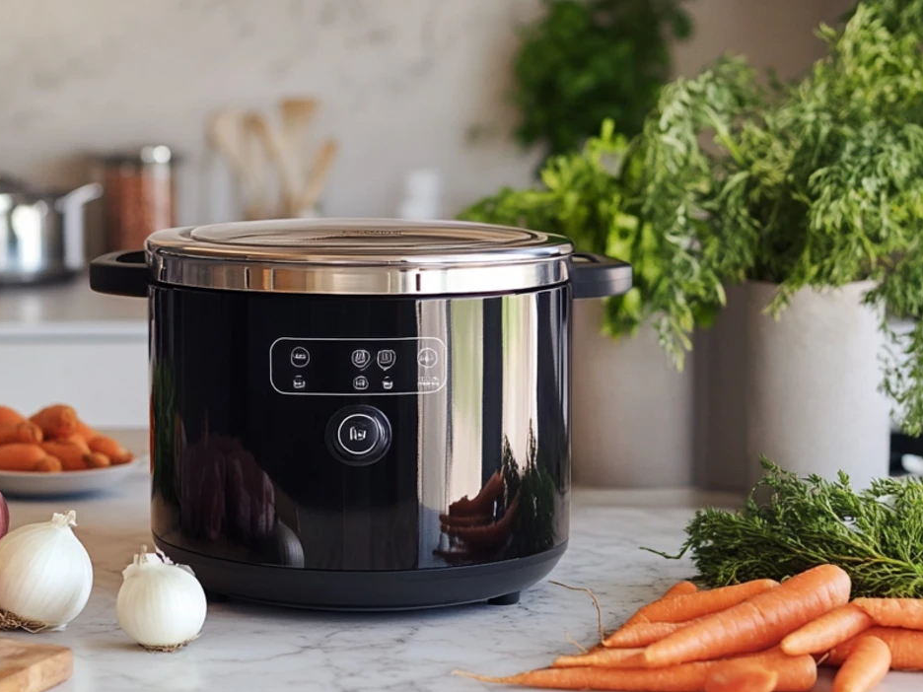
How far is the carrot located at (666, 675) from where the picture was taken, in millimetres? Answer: 1189 millimetres
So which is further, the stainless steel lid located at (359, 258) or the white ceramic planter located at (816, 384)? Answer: The white ceramic planter
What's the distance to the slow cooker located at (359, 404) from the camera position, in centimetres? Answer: 125.6 centimetres
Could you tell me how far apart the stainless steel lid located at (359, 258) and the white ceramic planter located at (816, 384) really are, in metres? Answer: 0.453 metres
